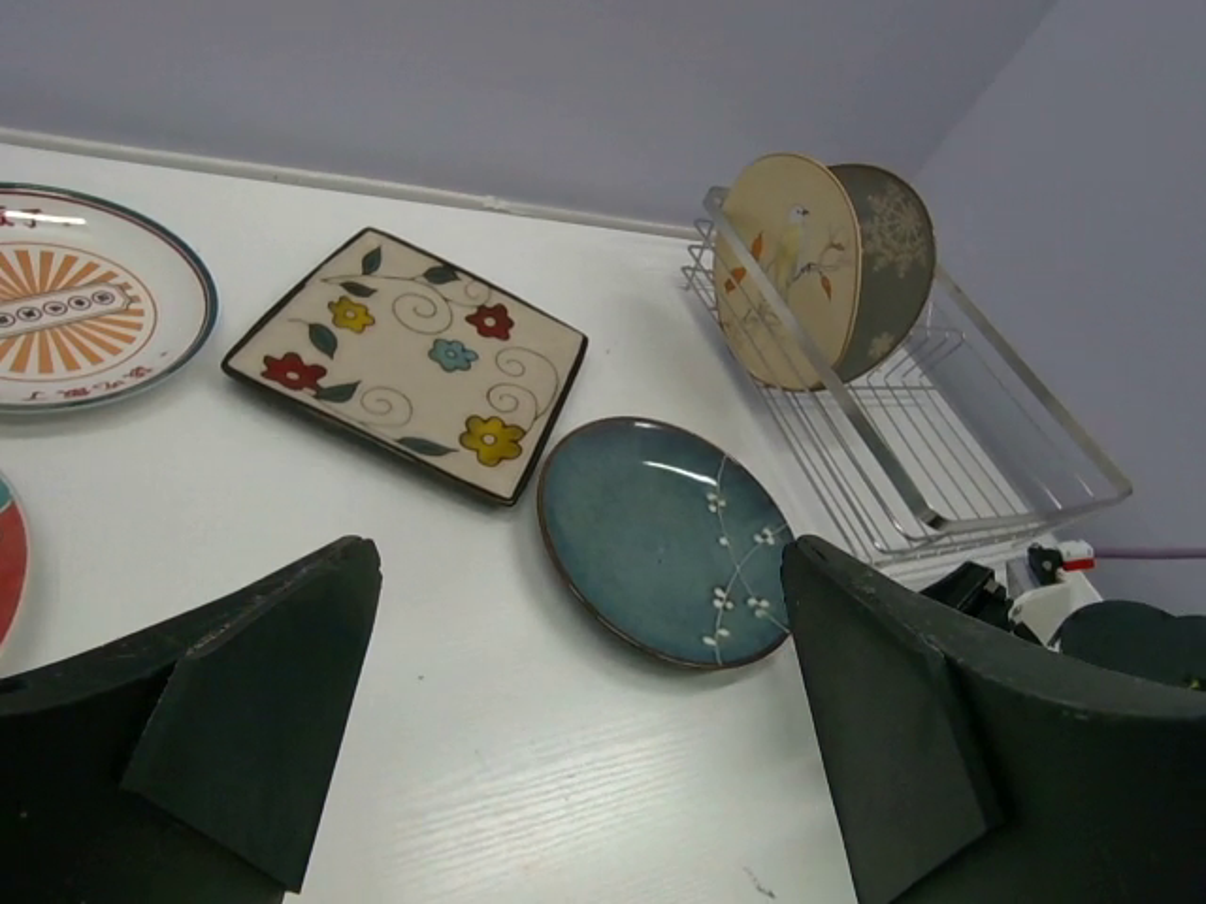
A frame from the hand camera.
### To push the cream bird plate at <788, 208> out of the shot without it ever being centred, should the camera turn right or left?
left

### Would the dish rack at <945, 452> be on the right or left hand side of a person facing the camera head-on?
left

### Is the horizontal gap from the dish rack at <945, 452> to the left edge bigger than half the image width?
yes

